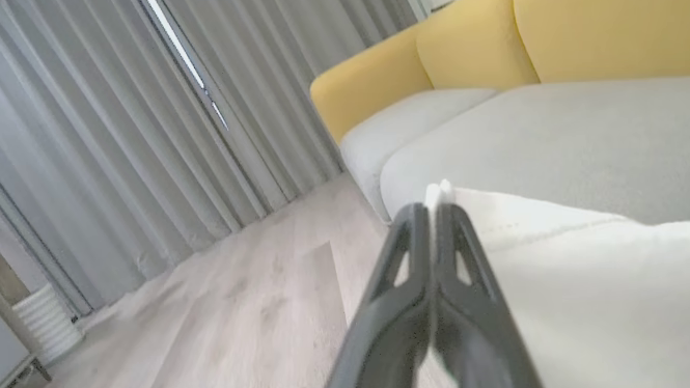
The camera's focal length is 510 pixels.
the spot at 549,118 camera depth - 91cm
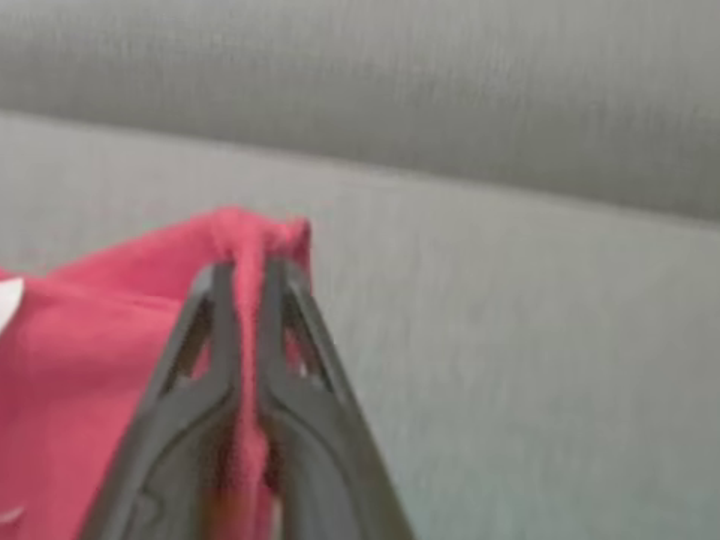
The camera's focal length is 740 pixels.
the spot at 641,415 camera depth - 20cm
